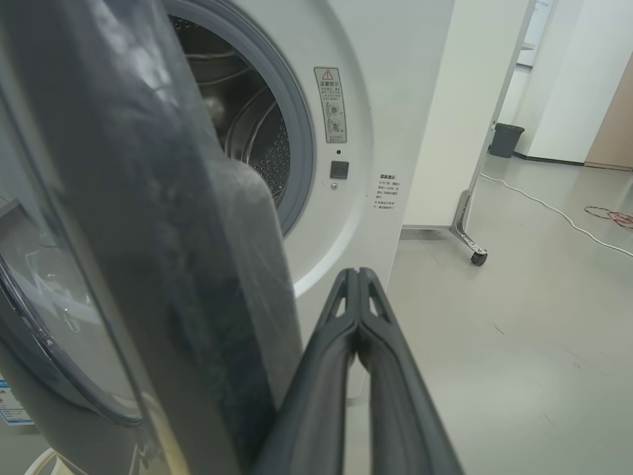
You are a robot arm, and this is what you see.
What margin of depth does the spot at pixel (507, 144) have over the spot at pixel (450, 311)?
222.0 centimetres.
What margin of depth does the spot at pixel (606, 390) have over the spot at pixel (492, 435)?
9.7 centimetres.
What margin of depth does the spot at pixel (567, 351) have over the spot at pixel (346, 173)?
40.1 centimetres.
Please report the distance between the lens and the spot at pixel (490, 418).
62.9 centimetres.
